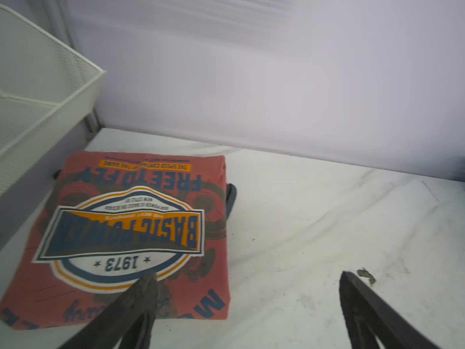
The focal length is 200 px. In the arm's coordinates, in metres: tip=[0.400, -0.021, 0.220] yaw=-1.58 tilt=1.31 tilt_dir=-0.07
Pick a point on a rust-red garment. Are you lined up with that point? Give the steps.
Rust-red garment: at (133, 215)
Going straight down, the gripper lands: below the image
Offset right in the image ~ -0.124 m
Offset up in the image ~ 0.122 m
Image right, in the arm's axes = (cos(yaw), sin(yaw)) = (cos(-1.58), sin(-1.58)) = (-0.009, -1.000)
Image up, in the arm's axes = (-sin(yaw), cos(yaw)) = (1.000, -0.009)
Move = offset right * image right + offset up * image up = -0.124 * (-0.009, -1.000) + 0.122 * (1.000, -0.009) = (0.123, 0.123) m
Target = tip + move = (0.400, -0.021) + (0.123, 0.123) = (0.523, 0.102) m
Distance to move = sqrt(0.123**2 + 0.123**2) = 0.174 m
Lined up (within 0.02 m)? 0.174 >= 0.02, so no
